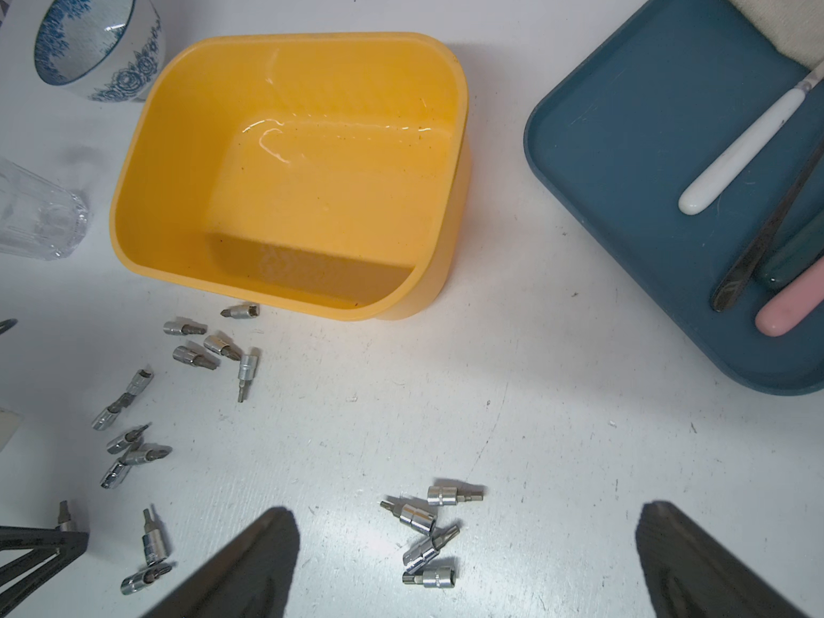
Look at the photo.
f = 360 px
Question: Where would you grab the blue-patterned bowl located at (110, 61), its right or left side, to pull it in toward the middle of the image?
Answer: Right.

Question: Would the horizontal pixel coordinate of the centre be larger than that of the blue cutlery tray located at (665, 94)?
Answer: No.

